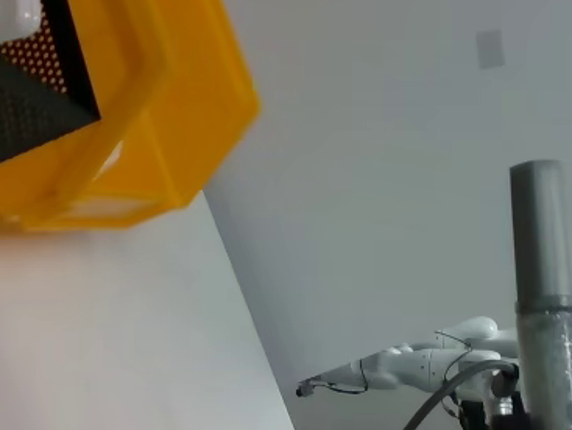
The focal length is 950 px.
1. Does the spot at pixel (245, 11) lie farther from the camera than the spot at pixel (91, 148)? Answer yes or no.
yes
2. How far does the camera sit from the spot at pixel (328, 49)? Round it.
approximately 32 inches
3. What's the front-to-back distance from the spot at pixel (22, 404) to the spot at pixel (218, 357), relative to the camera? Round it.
approximately 10 inches
